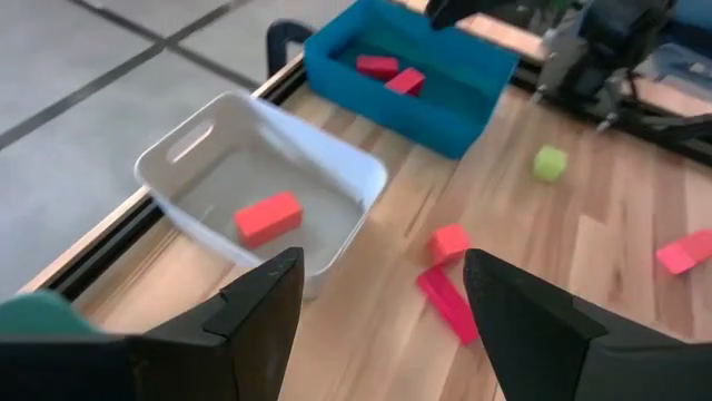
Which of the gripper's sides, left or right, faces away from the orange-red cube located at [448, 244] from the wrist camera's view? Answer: Left
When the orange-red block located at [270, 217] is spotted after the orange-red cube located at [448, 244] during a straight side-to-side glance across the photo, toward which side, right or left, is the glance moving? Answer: Left
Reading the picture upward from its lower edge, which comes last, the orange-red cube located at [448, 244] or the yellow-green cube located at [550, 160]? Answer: The yellow-green cube
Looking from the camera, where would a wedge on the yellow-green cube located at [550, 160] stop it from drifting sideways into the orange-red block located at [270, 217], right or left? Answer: Left
